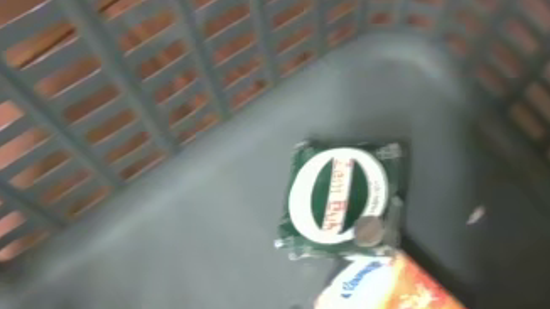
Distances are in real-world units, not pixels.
Operator: Judging from the image, how far is the point at (x=501, y=262) from the point at (x=233, y=112)?
Robot: 18.4 cm
Operator: From the camera, how far is the point at (x=323, y=286)?
Robot: 31.3 cm
Operator: depth of the point at (x=213, y=195)
Robot: 33.6 cm
Operator: Find the depth of the point at (x=233, y=112).
Robot: 33.6 cm
Operator: What's the 3D distance the point at (x=213, y=195) to the point at (x=237, y=88)?
Robot: 6.5 cm
Operator: How far is the point at (x=458, y=294) from where the picture was taken?
Robot: 30.5 cm
Operator: From the camera, how far is the point at (x=237, y=88)?
Robot: 32.0 cm
Operator: Is the gap between the camera and the point at (x=501, y=262) smaller than 80 cm? Return a boolean.
Robot: true
